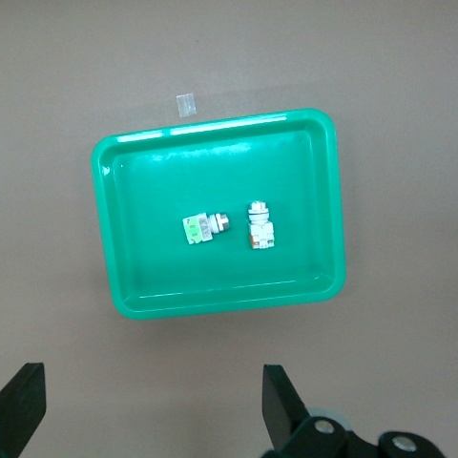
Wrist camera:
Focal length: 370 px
I'd like the distance from the camera to the green tray near column 159, row 176. Give it in metres. Return JSON.
Answer: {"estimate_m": 0.533}
is the green tray near column 159, row 176 thinner than 0.54 meters across
Return JSON.
Answer: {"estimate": true}
